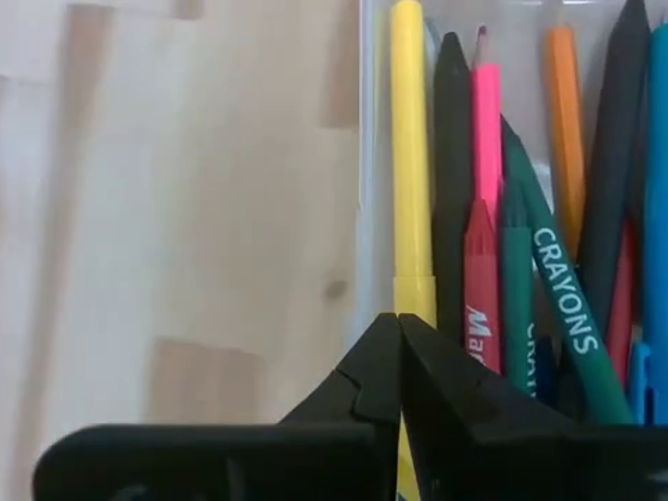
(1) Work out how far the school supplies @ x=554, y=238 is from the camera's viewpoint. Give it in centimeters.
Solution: 11.3 cm from the camera.
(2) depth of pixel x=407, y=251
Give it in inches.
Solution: About 4.7 in from the camera.
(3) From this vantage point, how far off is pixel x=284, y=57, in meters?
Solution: It's about 0.139 m away.
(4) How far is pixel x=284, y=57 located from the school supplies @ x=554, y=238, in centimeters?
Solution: ~9.5 cm
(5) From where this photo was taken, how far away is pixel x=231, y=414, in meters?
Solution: Depth: 0.147 m.
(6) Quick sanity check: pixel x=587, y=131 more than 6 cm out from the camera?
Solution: Yep
